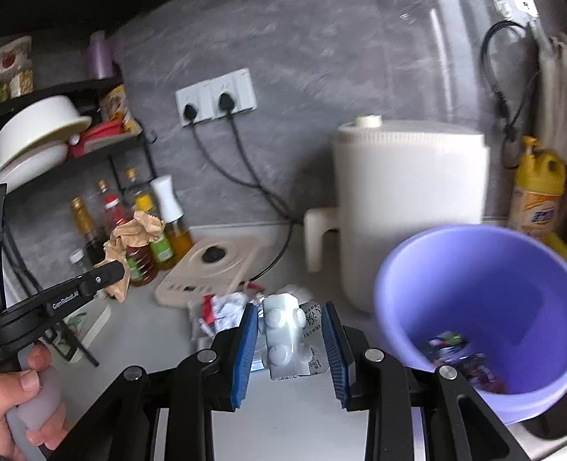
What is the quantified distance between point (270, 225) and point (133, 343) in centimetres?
37.8

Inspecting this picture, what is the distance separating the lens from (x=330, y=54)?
0.37 meters

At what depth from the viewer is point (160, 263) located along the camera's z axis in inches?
21.63

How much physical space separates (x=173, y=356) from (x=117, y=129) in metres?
0.47

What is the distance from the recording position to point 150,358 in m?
0.32

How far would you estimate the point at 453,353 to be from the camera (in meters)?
0.18

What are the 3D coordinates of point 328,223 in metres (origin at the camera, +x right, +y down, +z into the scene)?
(0.068, -0.011, 0.376)

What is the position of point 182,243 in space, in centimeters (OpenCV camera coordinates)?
(-24.2, 2.8, 56.9)

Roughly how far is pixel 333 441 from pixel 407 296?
0.17 metres

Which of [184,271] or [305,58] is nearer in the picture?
[305,58]

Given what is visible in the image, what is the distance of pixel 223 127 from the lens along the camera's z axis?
0.48 metres

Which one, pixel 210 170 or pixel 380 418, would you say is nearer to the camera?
pixel 380 418

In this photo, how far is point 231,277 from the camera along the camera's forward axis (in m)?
0.44

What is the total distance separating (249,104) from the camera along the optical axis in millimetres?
440

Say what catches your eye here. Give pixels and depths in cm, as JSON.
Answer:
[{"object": "blister pack", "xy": [285, 336], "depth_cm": 11.1}, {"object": "purple bucket", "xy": [489, 291], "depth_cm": 20.2}]

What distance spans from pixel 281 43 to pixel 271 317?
47.2 cm

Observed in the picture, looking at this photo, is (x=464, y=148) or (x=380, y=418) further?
(x=464, y=148)

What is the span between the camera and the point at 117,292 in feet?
0.68
